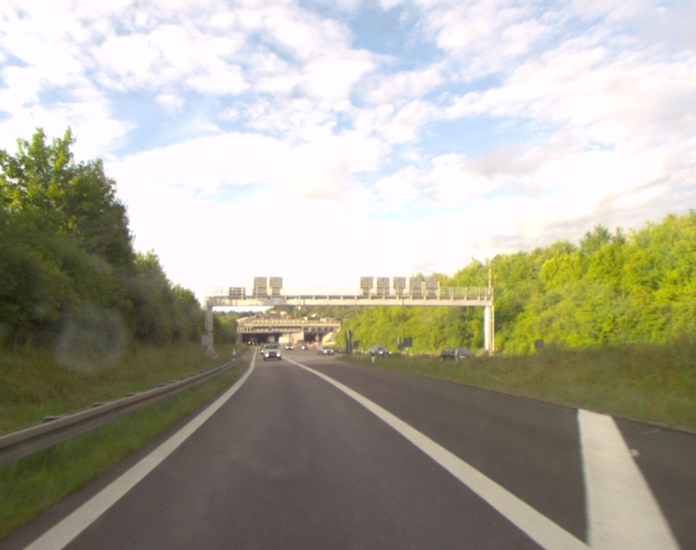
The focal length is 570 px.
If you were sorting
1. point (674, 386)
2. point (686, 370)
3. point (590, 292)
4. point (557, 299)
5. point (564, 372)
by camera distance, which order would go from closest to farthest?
1. point (674, 386)
2. point (686, 370)
3. point (564, 372)
4. point (590, 292)
5. point (557, 299)

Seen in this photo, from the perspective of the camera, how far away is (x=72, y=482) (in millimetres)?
6468

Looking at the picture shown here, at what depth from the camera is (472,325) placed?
73.4 m

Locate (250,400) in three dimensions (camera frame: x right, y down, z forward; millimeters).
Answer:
(-3089, 3918, 17335)

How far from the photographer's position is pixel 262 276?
202ft

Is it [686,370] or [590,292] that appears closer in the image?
[686,370]

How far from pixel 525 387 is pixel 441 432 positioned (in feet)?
26.4

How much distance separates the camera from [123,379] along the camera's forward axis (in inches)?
787

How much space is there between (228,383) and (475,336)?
2078 inches

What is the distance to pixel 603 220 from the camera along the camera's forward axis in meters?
74.7

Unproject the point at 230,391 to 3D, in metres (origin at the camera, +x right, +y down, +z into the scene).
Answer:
(-4.40, 4.34, 20.48)

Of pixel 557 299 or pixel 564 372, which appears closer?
pixel 564 372

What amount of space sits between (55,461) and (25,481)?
2.09 feet

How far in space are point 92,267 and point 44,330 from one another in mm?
3569

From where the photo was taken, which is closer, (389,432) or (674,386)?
(389,432)

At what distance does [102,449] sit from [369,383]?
45.4 ft

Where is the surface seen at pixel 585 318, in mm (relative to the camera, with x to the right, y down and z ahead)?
(20838, 4214, 52784)

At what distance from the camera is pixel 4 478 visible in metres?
5.36

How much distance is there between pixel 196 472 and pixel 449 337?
72.8m

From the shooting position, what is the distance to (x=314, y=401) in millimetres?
16200

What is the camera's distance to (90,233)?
27031 millimetres

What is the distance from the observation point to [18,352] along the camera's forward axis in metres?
16.2

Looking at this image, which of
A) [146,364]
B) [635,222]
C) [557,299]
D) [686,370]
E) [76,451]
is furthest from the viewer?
[635,222]
